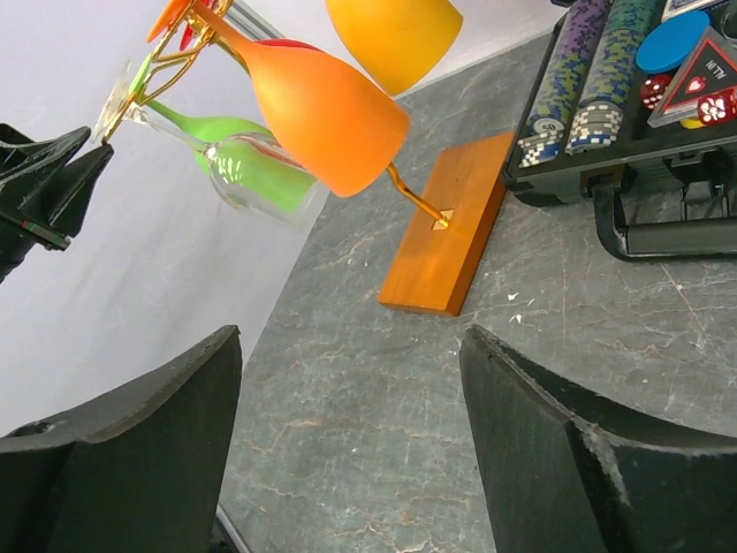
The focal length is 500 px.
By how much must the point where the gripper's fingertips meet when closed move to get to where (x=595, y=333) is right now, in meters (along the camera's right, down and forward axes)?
(0.174, 0.025, 0.223)

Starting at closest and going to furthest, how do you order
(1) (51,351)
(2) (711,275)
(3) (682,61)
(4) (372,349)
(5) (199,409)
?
1. (5) (199,409)
2. (2) (711,275)
3. (3) (682,61)
4. (4) (372,349)
5. (1) (51,351)

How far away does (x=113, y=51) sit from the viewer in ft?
2.55

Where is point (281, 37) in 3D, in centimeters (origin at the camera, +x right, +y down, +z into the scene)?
(-15.9, -43.7, 90.4)

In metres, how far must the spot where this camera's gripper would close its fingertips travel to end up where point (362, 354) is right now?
0.45

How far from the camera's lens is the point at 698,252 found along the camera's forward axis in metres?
0.33

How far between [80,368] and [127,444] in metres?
0.83

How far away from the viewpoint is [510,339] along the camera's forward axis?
1.411 ft

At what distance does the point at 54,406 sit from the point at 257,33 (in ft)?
2.33

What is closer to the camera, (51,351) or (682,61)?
(682,61)

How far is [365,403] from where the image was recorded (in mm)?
540

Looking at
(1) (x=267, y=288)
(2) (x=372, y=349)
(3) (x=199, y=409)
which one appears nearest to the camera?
(3) (x=199, y=409)

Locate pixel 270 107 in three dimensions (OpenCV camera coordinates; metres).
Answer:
(-0.067, -0.115, 0.339)

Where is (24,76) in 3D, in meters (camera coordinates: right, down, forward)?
(-0.508, -0.295, 0.717)

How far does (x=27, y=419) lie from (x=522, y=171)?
78.3 centimetres

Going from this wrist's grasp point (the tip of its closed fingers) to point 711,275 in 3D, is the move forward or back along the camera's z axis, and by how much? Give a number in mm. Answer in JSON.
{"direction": "forward", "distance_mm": 179}

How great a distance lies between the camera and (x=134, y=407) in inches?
3.31

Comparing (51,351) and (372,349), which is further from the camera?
(51,351)

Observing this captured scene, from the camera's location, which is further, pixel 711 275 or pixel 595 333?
pixel 595 333

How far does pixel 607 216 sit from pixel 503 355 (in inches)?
12.02

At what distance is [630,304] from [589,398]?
1.013ft

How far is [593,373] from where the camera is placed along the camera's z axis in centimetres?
35.9

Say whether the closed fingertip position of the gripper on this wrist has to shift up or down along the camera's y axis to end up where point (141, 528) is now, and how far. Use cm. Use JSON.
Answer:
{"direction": "down", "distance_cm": 2.3}

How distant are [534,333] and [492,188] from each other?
171 millimetres

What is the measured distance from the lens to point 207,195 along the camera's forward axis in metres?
0.87

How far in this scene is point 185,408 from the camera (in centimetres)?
9.7

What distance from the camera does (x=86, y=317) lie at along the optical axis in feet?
2.54
